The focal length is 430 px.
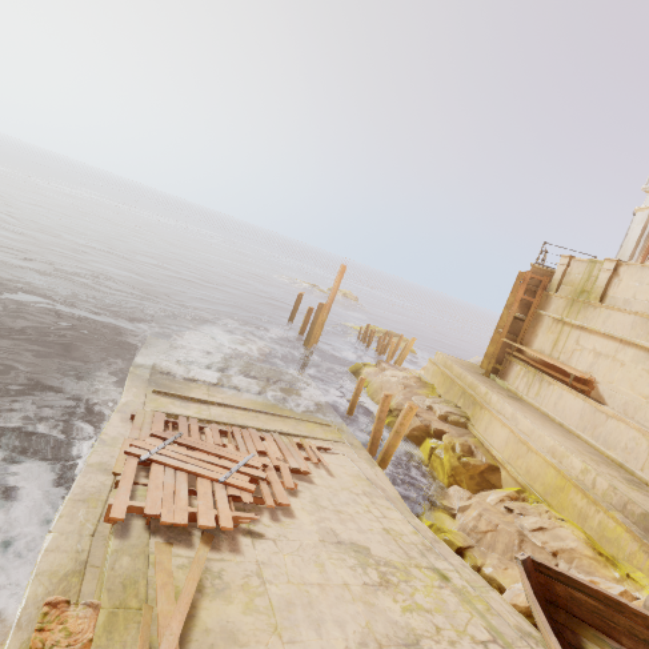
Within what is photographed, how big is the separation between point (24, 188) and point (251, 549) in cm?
7320

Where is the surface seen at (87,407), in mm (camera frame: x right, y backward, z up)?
(-6424, -12041, -2254)

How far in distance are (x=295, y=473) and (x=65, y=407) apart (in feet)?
22.2

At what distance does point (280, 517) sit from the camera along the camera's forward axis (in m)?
7.74

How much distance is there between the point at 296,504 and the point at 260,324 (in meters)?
22.7

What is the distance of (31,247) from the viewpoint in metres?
29.5

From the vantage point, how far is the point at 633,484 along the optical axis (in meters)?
9.87

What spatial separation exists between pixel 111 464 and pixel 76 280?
20381 mm

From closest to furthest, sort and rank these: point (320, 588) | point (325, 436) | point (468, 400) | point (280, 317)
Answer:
point (320, 588) → point (325, 436) → point (468, 400) → point (280, 317)

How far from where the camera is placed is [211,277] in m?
43.0

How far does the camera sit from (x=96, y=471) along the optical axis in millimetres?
8099

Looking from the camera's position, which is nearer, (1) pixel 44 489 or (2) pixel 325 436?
(1) pixel 44 489

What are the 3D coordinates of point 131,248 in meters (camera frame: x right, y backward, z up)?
(-19.10, -43.48, 7.54)

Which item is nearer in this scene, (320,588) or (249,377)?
(320,588)

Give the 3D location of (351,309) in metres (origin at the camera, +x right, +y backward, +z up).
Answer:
(3.61, -55.61, 1.88)

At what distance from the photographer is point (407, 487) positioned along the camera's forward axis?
13.9 meters

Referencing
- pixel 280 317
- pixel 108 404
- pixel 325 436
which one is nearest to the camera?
pixel 108 404

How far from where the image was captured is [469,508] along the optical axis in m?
10.9

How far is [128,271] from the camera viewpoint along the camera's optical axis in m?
32.7

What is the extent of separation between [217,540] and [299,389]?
35.8ft

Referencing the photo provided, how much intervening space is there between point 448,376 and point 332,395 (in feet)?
19.3

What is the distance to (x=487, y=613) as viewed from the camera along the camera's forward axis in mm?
6284

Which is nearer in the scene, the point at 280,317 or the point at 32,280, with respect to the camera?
the point at 32,280
